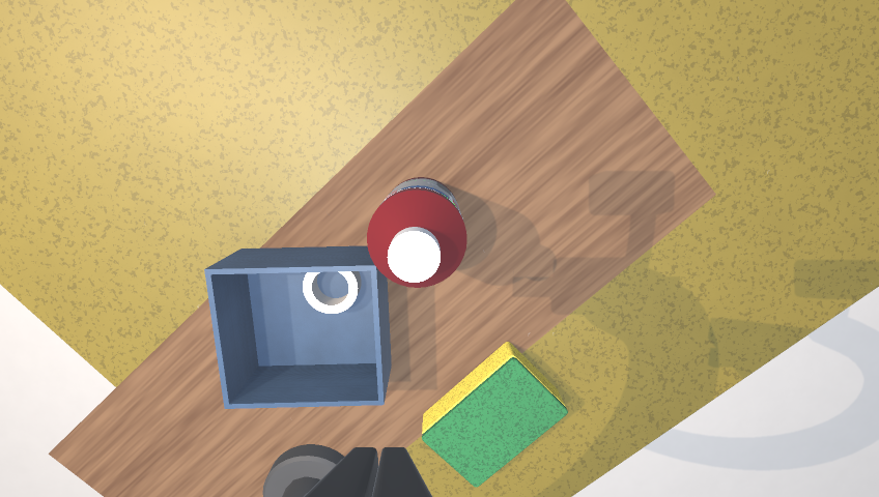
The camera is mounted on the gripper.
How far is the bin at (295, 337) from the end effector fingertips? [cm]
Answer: Approximately 36.9cm.
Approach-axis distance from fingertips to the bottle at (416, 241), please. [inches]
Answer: Something like 7.2in.
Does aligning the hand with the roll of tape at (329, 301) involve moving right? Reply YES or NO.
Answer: NO.
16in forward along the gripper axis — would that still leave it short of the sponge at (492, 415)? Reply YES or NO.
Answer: NO.
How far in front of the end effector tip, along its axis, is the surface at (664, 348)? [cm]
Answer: That'd be 33.3cm.
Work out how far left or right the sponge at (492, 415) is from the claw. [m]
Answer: It comes to 0.059m to the right.
